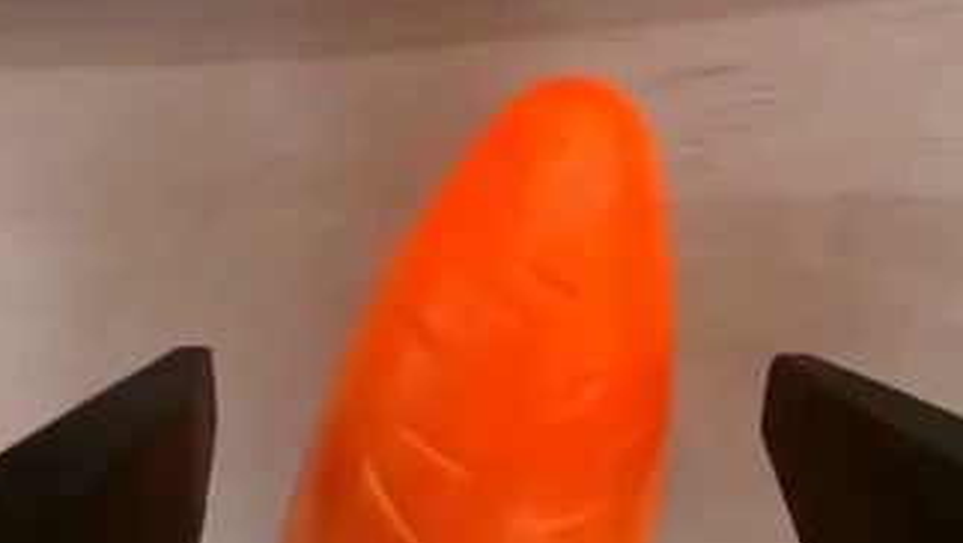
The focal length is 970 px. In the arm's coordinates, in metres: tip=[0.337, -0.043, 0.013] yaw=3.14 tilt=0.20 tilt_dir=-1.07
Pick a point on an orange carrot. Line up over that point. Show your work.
Orange carrot: pixel (481, 416)
Where the gripper would land: (485, 395)
Offset right in the picture ≈ 0.000 m
Offset up in the picture ≈ 0.002 m
Picture right, in the arm's axes = (cos(yaw), sin(yaw)) = (cos(3.14), sin(3.14)) = (-1.000, 0.002)
Picture up, in the arm's axes = (-sin(yaw), cos(yaw)) = (-0.002, -1.000)
Move = offset right * picture right + offset up * picture up = 0.000 * (-1.000, 0.002) + 0.002 * (-0.002, -1.000) = (0.000, -0.002) m
New position = tip + move = (0.337, -0.043) + (0.000, -0.002) = (0.337, -0.045) m
Length of the move = sqrt(0.000^2 + (-0.002)^2) = 0.002 m
Already lined up (within 0.02 m)? 0.002 < 0.02, so yes
